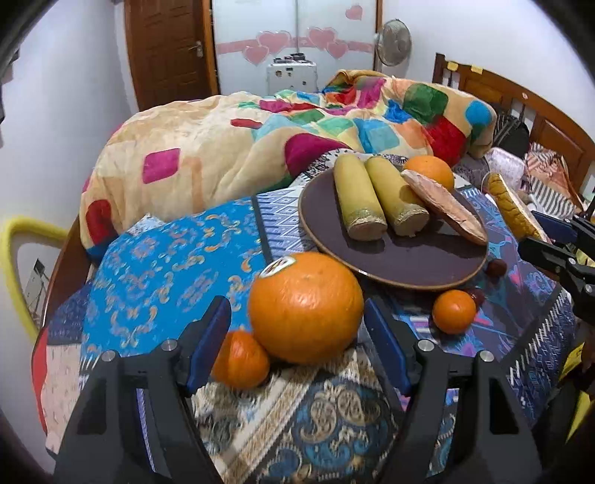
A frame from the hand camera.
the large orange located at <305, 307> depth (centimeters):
10.6
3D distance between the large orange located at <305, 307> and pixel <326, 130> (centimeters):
49.1
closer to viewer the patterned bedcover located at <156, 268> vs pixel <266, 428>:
pixel <266, 428>
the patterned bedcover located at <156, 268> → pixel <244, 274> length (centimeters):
9.2
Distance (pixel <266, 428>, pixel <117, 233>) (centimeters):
54.1
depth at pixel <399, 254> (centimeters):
18.2
